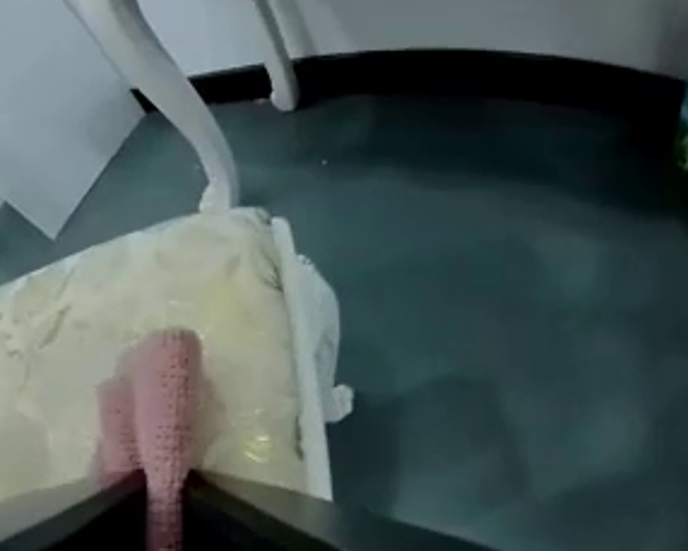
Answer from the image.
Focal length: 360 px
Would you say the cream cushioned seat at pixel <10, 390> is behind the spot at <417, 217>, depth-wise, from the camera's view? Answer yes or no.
No.

